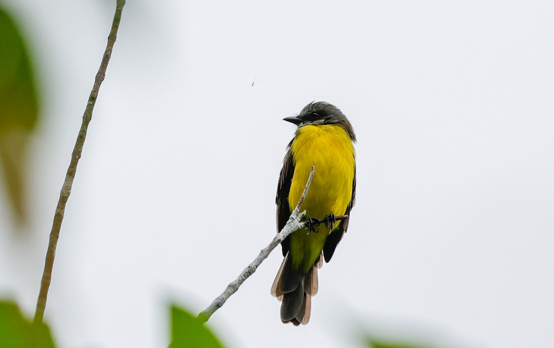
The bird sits 23 in from the camera.
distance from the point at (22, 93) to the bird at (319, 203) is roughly 14 in
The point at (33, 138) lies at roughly 10 in from the camera.
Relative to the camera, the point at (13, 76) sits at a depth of 10 in.
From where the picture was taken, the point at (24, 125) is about 10 in away.
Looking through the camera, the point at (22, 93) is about 10 in away.
